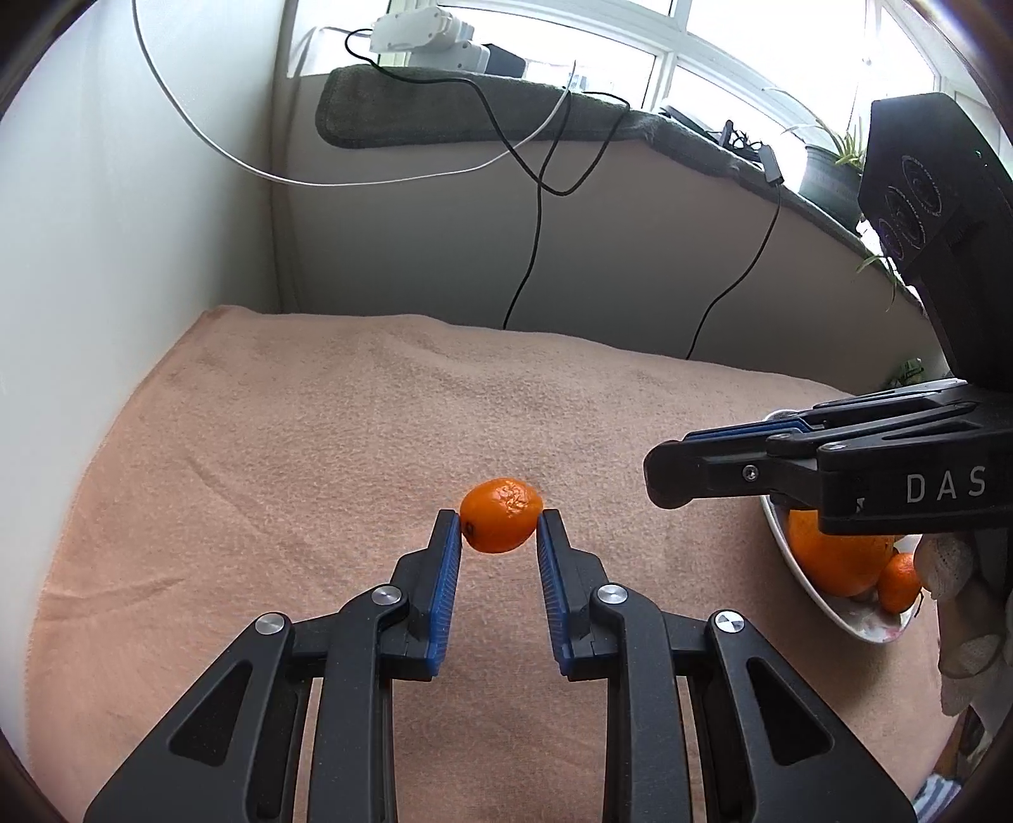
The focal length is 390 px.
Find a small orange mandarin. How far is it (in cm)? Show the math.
Position in the image: (501, 515)
Edge pixels: (459, 515), (539, 515)
Apparent size = 539 - 459 = 80 px
Actual size ≈ 2.5 cm
Depth = focal length · actual size / apparent size = 390 · 2.5 / 80 = 12.2 cm
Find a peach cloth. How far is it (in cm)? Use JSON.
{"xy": [317, 431], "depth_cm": 18.2}
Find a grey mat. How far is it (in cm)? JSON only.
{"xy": [475, 114], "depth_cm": 26.8}
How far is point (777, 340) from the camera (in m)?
0.455
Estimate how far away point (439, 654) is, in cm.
7.0
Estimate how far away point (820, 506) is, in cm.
6.1
